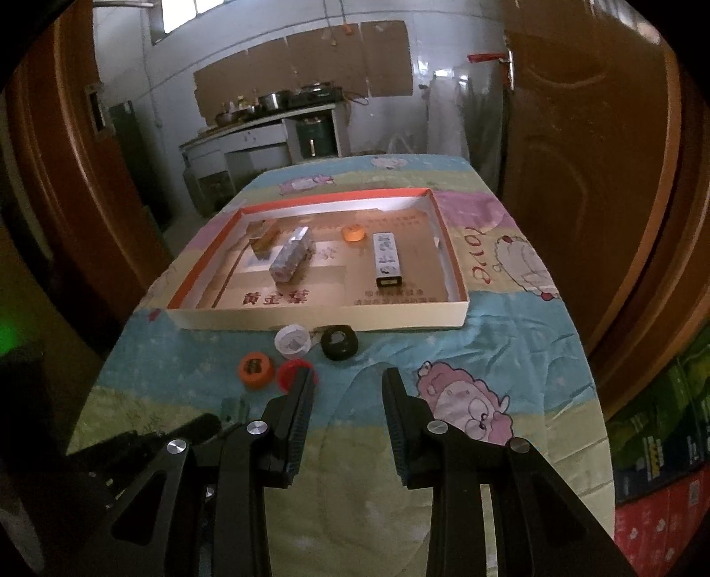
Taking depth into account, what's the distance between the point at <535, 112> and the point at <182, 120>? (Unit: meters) 2.715
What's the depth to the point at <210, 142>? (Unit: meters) 1.518
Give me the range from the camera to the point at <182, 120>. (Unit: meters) 1.771
